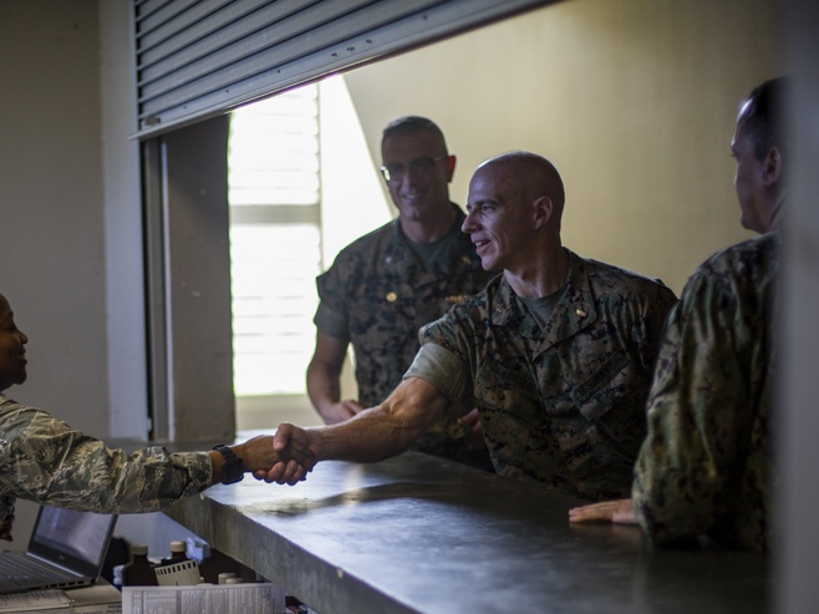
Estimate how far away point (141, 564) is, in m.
2.812
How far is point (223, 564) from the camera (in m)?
2.982
